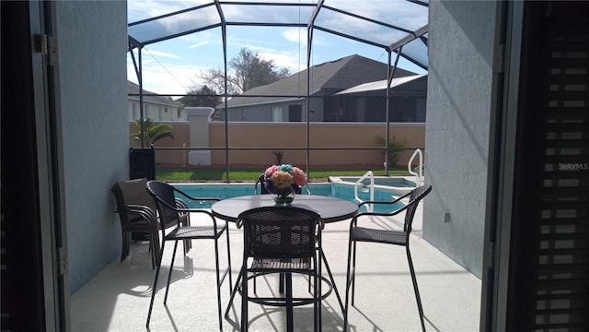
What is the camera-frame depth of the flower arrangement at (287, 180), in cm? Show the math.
Edge pixels: (264, 180), (307, 180)
Real size across the line of sight ≈ 29.4 cm
Size in the image = 307 − 264 = 43 px
Focal length ≈ 410 px
Distance = focal length × real size / size in the image = 410 × 29.4 / 43 = 280.3 cm
